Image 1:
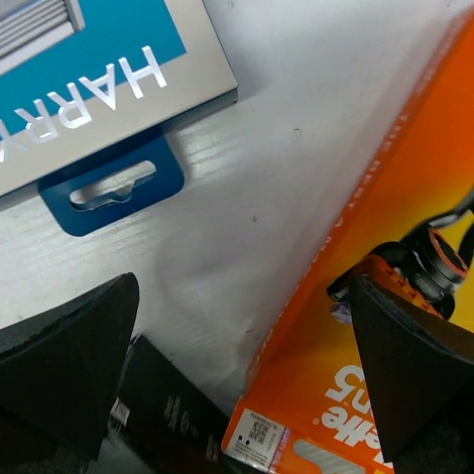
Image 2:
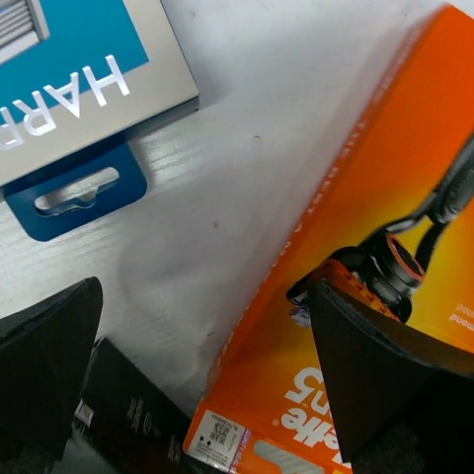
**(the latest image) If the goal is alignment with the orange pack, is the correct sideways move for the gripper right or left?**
right

